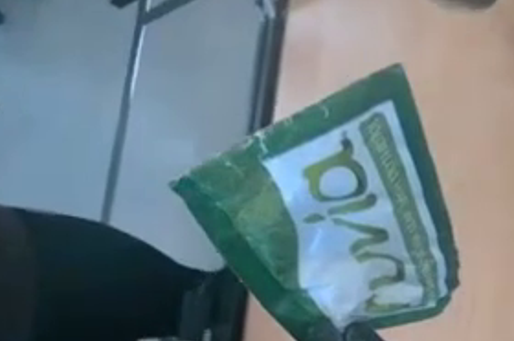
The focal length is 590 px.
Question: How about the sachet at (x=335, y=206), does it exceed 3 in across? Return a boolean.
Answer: False

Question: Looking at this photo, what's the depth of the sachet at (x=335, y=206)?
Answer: 3.9 in.

